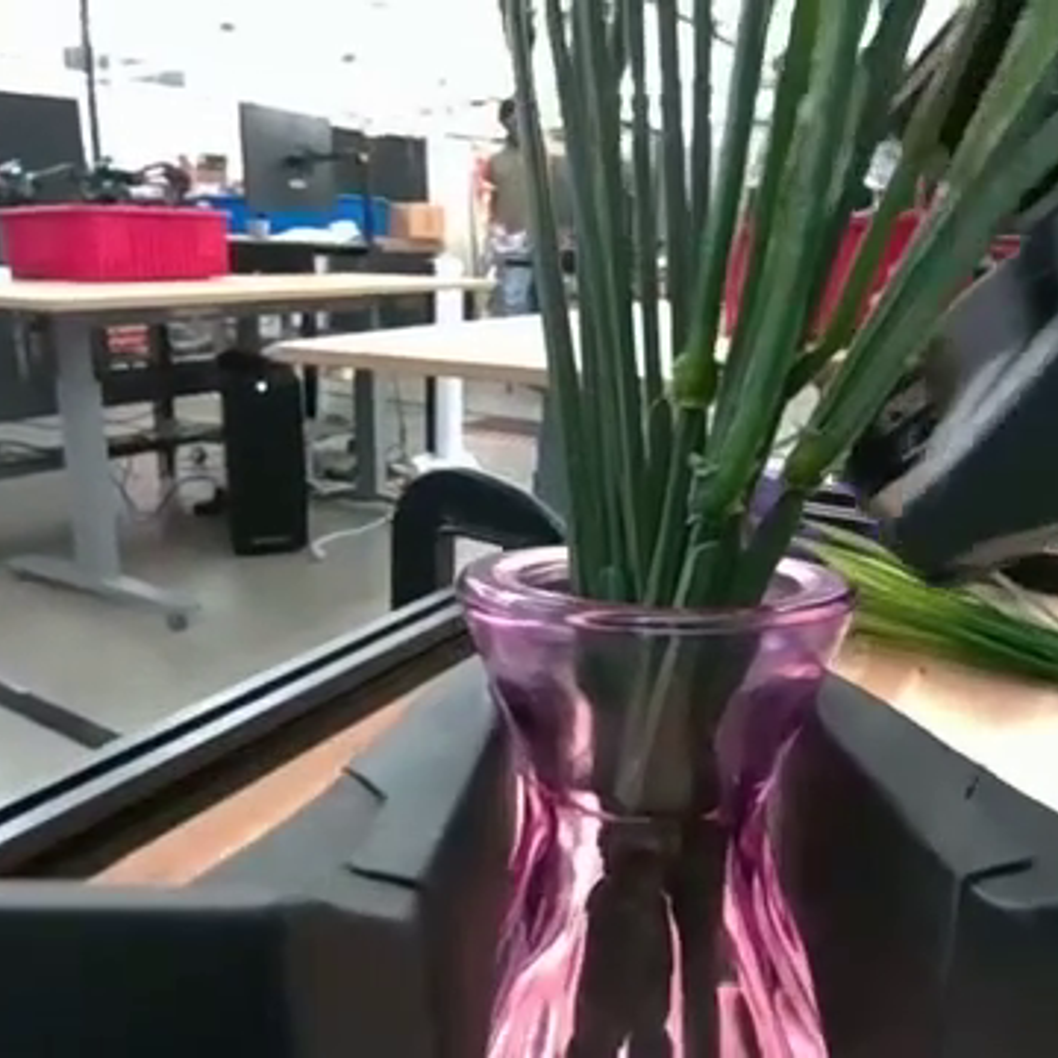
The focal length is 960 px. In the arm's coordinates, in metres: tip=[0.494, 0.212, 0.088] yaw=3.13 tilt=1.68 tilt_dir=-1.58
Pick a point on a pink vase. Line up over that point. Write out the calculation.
Pink vase: at (656, 700)
Going straight down, the gripper lands: below the picture
Offset right in the picture ≈ -0.002 m
Offset up in the picture ≈ -0.024 m, ignoring height (the point only appears above the landing spot because of the viewpoint)
Picture right, in the arm's axes = (cos(yaw), sin(yaw)) = (cos(3.13), sin(3.13)) = (-1.000, 0.012)
Picture up, in the arm's axes = (-sin(yaw), cos(yaw)) = (-0.012, -1.000)
Move = offset right * picture right + offset up * picture up = -0.002 * (-1.000, 0.012) + (-0.024) * (-0.012, -1.000) = (0.002, 0.024) m
Goal = tip + move = (0.494, 0.212) + (0.002, 0.024) = (0.496, 0.236) m
Length of the move = sqrt(0.002^2 + 0.024^2) = 0.024 m
Lined up to begin with (within 0.02 m)? 0.024 >= 0.02, so no
